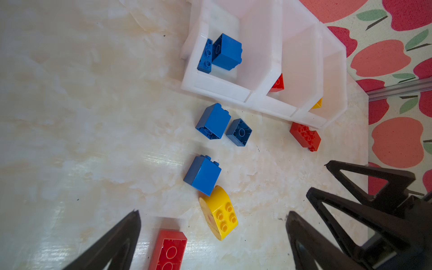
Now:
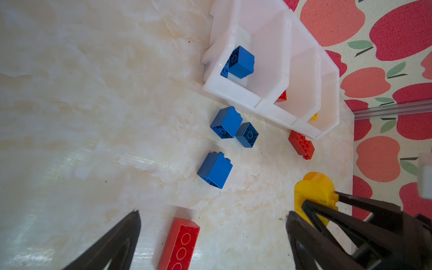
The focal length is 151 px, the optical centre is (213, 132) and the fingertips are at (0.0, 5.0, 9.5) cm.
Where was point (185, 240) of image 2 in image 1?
[171, 253]
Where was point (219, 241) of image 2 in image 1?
[213, 248]
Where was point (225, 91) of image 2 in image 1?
[207, 87]
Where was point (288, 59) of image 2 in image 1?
[279, 43]
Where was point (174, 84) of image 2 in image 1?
[149, 85]
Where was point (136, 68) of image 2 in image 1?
[103, 73]
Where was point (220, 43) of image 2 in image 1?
[194, 33]
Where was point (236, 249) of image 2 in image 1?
[233, 255]
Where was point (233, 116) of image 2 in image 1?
[219, 114]
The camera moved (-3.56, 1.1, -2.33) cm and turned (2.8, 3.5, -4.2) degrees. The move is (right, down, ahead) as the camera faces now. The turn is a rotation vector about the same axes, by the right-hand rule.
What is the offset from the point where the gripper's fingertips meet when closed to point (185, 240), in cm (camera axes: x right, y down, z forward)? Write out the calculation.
Same point in image 1: (171, 253)
Lens distortion: small
With the camera's turn undone = (171, 253) rotated by (-2.8, -3.5, 4.2) degrees = (149, 264)
Parallax in x = 149 - 185 = -36 px
Pixels from centre = 149 - 213 = -64 px
Depth = (focal length × move right - pixels from centre × move ahead) / parallax = (151 × (-3.56) - (-64) × (-2.33)) / (-36) = (-537.56 - 149.12) / (-36) = -686.68 / (-36) = 19.1 cm
Right of the camera ≈ -3.5 cm
Down from the camera ≈ 12.8 cm
Offset = (right, down, depth) - fingertips = (-3.5, 12.8, 19.1) - (0.0, 5.0, 9.5) = (-3.5, 7.8, 9.6) cm
Would the fingertips close on that exact spot? no
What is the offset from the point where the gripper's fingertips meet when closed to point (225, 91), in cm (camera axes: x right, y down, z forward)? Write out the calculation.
Same point in image 1: (207, 87)
Lens distortion: small
With the camera's turn undone = (207, 87) rotated by (-2.8, -3.5, 4.2) degrees = (201, 94)
Parallax in x = 201 - 225 = -24 px
Pixels from centre = 201 - 213 = -12 px
Depth = (focal length × move right - pixels from centre × move ahead) / parallax = (151 × (-3.56) - (-12) × (-2.33)) / (-24) = (-537.56 - 27.96) / (-24) = -565.52 / (-24) = 23.6 cm
Right of the camera ≈ 1.9 cm
Down from the camera ≈ -6.1 cm
Offset = (right, down, depth) - fingertips = (1.9, -6.1, 23.6) - (0.0, 5.0, 9.5) = (1.9, -11.1, 14.1) cm
Would the fingertips close on that exact spot? no
